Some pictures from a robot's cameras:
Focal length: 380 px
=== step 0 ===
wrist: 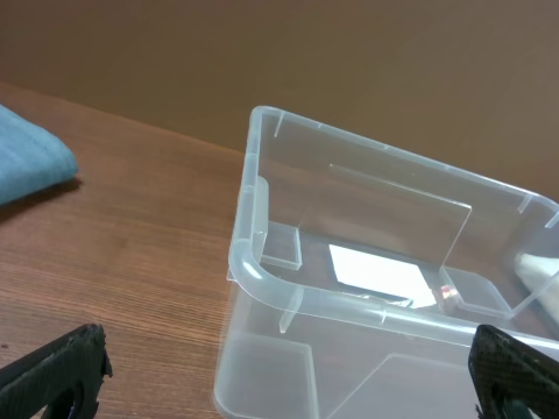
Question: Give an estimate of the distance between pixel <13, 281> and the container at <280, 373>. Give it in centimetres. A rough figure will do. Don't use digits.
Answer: Twenty-two centimetres

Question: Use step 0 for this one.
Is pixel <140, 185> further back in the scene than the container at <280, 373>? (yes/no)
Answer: Yes

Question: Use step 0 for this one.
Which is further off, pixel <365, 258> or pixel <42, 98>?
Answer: Pixel <42, 98>

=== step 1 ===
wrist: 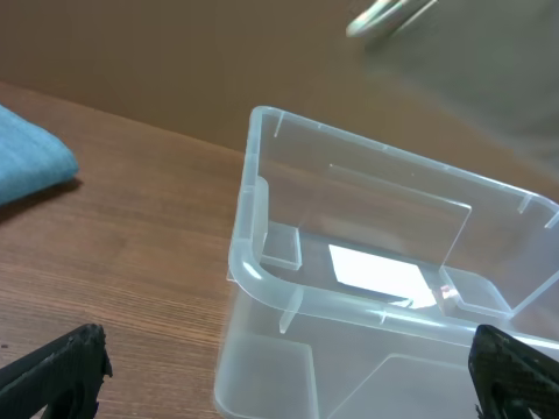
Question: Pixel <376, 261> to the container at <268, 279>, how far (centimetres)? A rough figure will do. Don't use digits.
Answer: Thirty-one centimetres

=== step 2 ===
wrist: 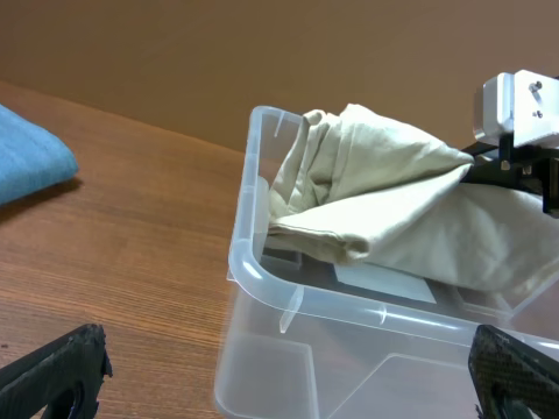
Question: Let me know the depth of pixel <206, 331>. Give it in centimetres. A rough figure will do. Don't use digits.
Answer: Thirty centimetres

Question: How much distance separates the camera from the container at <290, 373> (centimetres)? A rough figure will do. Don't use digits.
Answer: Twenty-one centimetres

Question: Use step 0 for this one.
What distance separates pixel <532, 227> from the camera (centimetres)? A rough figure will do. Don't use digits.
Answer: Forty-five centimetres

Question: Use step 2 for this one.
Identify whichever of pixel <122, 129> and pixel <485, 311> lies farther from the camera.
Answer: Pixel <122, 129>

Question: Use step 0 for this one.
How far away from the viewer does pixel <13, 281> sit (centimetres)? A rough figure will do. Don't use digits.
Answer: Twenty-nine centimetres

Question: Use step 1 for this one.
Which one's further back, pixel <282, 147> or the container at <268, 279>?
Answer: Pixel <282, 147>

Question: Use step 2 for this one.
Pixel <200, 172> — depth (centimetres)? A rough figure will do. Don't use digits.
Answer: Fifty-one centimetres

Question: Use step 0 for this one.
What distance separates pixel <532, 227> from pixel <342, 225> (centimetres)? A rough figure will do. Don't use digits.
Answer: Twenty-three centimetres

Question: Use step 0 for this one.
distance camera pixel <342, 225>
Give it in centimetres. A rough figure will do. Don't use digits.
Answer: Forty-six centimetres

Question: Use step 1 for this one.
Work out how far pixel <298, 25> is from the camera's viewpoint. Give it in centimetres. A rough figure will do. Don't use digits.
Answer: Fifty-one centimetres

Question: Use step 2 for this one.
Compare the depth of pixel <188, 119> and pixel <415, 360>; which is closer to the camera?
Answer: Pixel <415, 360>

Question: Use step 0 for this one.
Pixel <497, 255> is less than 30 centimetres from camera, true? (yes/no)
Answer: No

